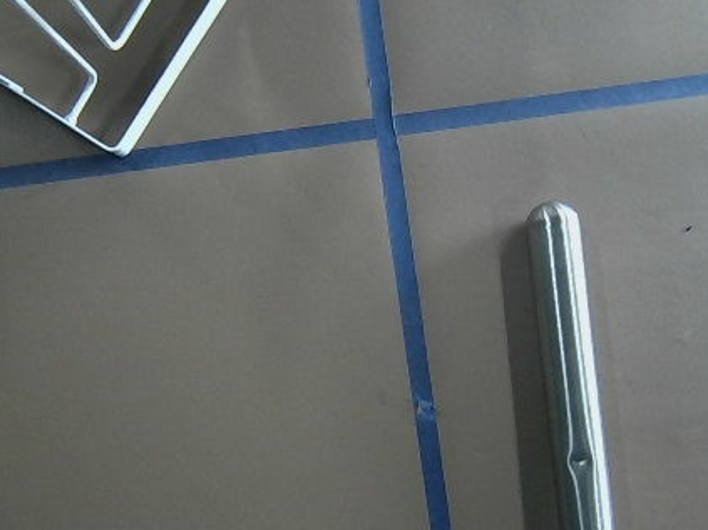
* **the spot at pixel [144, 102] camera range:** 36.9 centimeters.
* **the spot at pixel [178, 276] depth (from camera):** 36.6 centimeters.
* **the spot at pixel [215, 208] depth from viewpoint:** 36.8 centimeters.
